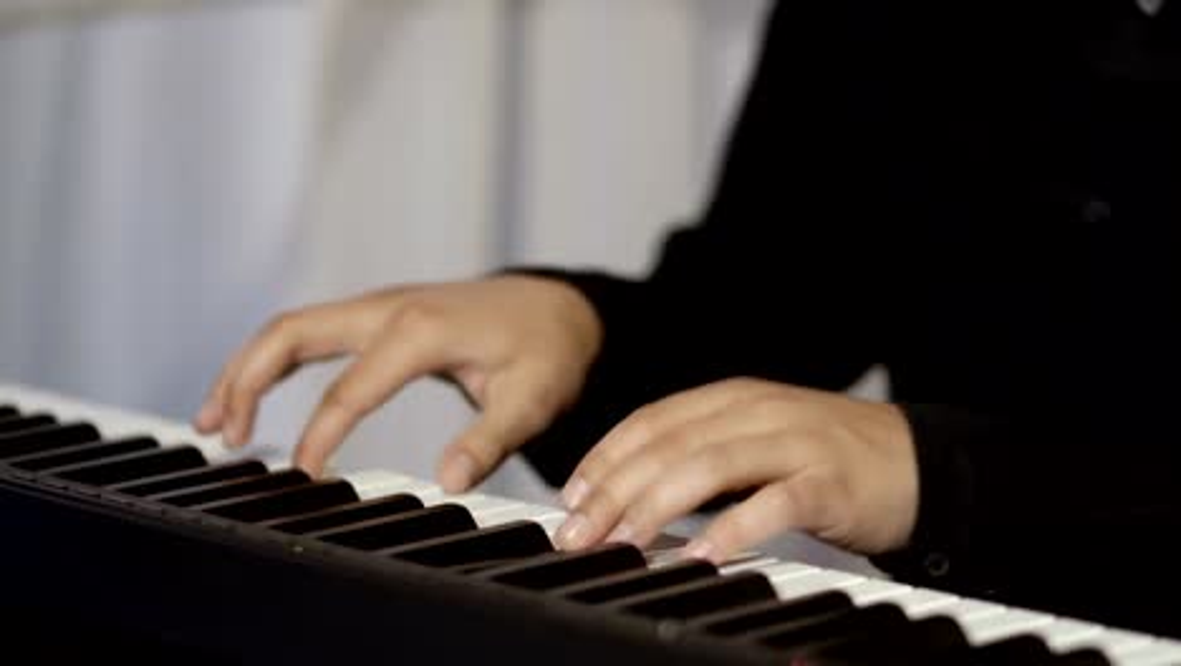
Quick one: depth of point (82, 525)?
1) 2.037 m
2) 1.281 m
2
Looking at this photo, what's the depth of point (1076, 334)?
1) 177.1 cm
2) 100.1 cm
1
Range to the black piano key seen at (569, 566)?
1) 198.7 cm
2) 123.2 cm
2
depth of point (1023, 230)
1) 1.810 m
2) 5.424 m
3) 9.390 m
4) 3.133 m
1
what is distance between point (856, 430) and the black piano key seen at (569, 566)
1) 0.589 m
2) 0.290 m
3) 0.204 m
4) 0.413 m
3
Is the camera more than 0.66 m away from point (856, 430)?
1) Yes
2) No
1
